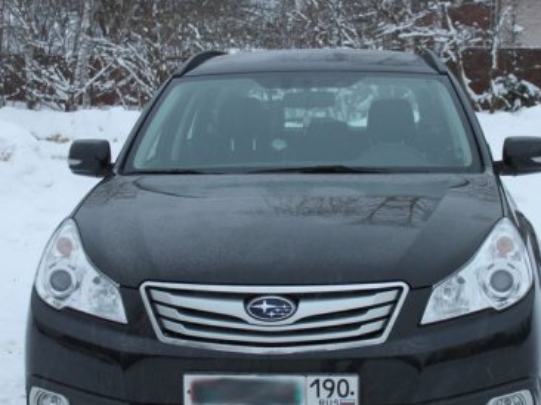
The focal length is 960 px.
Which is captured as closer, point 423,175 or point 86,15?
point 423,175

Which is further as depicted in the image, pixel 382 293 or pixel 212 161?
pixel 212 161

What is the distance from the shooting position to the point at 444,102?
4.55m

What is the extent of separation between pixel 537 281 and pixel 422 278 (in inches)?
21.0

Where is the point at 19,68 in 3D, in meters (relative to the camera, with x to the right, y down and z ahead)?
(-4.92, -2.63, 19.20)

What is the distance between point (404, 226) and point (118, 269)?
954mm

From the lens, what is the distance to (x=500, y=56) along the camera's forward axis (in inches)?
738

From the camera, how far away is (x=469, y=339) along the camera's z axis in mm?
2908

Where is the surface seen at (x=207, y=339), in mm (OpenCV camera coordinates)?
(-190, 415, 2929)

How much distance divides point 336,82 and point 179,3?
17751 mm

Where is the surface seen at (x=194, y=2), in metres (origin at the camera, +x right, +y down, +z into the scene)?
(-1.73, -4.57, 22.18)

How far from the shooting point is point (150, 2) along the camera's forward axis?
824 inches

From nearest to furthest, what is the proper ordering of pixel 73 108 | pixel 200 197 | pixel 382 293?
pixel 382 293, pixel 200 197, pixel 73 108

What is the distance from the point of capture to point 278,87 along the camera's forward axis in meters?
4.69

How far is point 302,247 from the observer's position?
3078 mm

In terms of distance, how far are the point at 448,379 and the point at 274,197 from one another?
3.47 feet

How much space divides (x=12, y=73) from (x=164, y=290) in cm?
1715

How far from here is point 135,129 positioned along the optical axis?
14.8ft

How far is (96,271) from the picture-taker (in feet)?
10.4

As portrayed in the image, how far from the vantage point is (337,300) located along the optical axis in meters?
2.91

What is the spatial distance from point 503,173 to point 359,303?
176 cm

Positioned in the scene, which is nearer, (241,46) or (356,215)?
(356,215)

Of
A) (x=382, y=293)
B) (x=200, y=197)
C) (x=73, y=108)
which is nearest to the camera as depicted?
(x=382, y=293)
